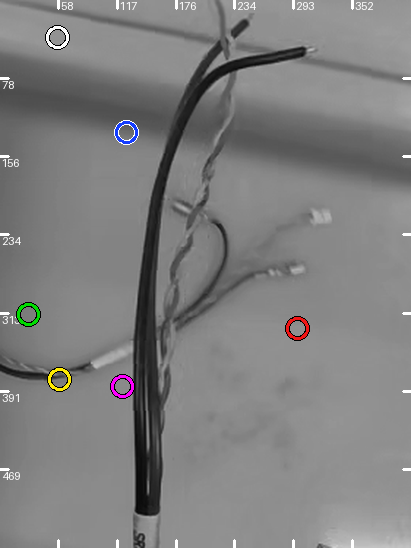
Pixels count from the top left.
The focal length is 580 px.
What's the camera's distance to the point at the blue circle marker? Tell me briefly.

252 mm, roughly.

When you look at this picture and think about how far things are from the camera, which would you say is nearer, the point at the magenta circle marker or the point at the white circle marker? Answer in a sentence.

The point at the white circle marker is closer.

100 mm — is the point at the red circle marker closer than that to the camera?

No.

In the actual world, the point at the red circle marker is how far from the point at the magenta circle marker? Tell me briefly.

roughly 88 mm

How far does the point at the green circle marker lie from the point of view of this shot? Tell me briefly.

265 mm or so.

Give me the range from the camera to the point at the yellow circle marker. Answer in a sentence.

The camera is 271 mm from the point at the yellow circle marker.

